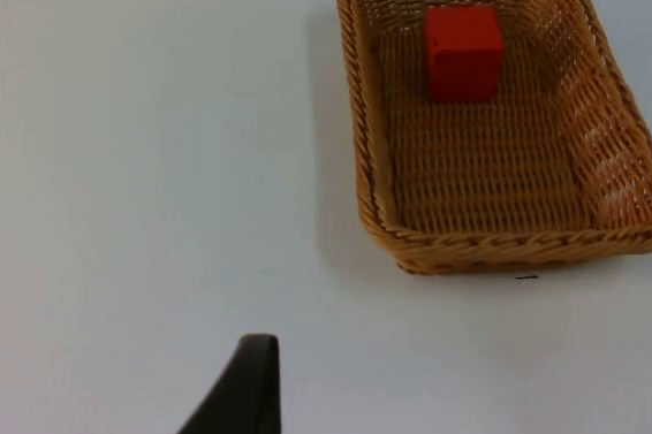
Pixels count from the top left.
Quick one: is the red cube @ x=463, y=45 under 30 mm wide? No.
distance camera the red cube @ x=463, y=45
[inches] 19.9
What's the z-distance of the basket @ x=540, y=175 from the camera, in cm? 49.7
